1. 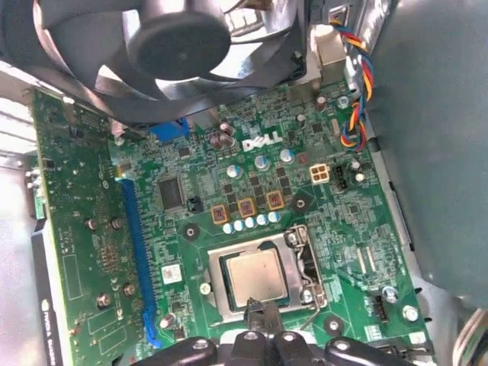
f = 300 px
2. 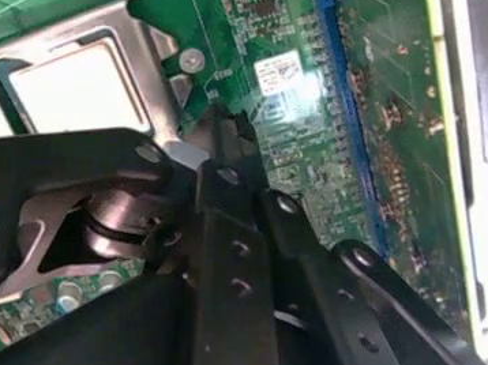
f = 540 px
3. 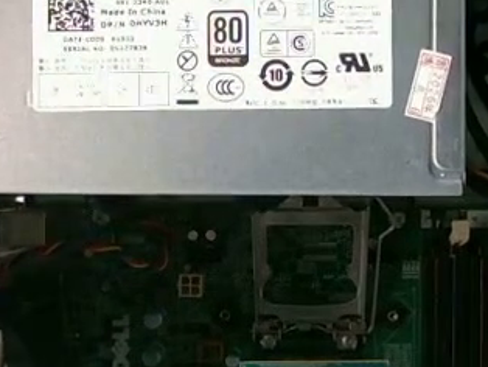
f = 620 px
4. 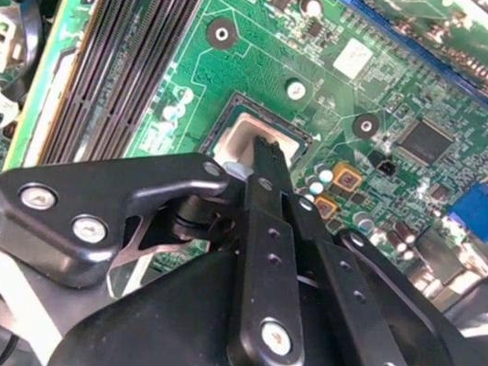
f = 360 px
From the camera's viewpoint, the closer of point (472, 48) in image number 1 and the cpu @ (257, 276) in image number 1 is point (472, 48) in image number 1.
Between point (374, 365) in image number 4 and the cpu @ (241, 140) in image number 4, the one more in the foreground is point (374, 365) in image number 4.
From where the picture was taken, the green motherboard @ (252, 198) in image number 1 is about 0.193m away.
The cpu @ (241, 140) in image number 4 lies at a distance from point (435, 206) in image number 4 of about 0.107m.
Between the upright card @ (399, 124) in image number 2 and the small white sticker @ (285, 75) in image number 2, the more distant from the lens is the small white sticker.
